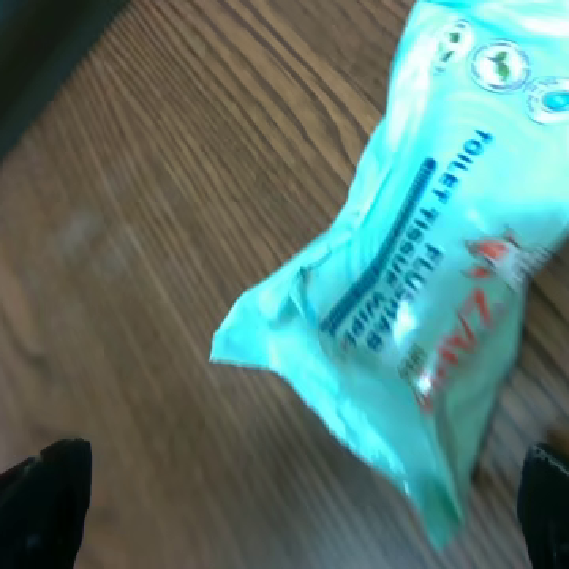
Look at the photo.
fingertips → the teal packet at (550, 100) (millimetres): 96
